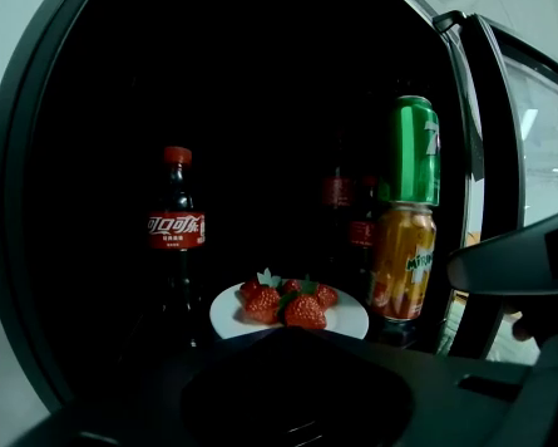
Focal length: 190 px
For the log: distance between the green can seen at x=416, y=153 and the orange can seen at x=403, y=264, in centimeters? approx 10.0 centimeters
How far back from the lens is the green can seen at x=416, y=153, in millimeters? It's about 140 millimeters away.
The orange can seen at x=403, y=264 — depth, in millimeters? Estimated at 151 millimeters.
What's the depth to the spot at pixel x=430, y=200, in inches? About 5.4 inches.
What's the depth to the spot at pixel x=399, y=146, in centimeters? Around 15.0 centimeters.
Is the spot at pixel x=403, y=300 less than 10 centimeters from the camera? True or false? False
